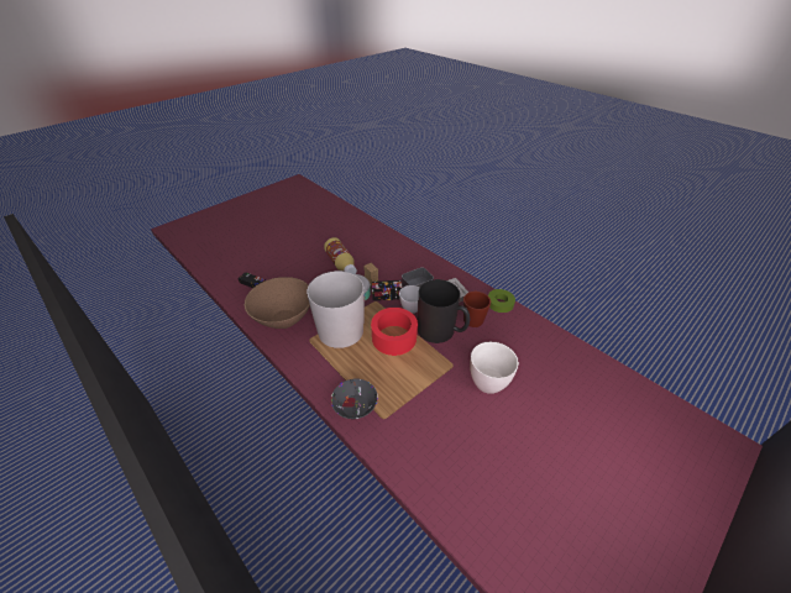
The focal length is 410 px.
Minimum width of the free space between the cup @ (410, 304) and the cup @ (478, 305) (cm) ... 9.4
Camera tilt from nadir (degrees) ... 47
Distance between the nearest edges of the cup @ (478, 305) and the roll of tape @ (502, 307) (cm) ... 3.6
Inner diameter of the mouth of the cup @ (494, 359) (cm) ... 8.8
